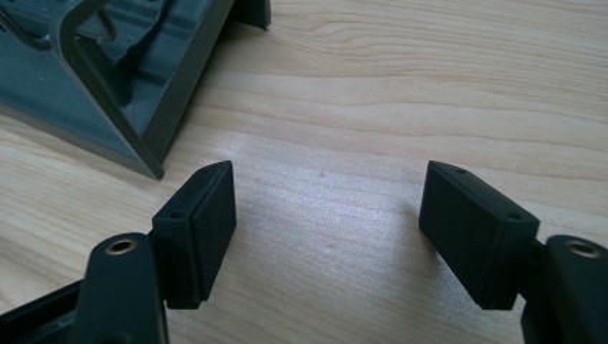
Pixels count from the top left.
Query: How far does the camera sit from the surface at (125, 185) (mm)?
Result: about 155 mm
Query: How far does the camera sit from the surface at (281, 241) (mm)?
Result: about 140 mm
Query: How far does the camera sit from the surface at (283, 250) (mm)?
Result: about 138 mm
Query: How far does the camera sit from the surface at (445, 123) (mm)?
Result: about 163 mm
